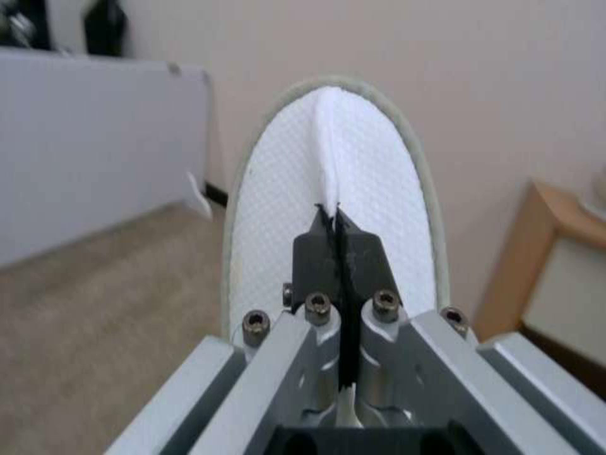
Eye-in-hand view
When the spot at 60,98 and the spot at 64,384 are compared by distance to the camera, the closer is the spot at 64,384.
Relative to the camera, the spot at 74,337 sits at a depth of 73 centimeters.
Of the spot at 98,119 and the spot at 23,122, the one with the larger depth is the spot at 98,119.
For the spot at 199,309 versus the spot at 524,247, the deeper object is the spot at 199,309.
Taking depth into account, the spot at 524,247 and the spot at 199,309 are 83 centimeters apart.
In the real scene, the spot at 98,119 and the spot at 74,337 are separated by 47 centimeters, point to point.
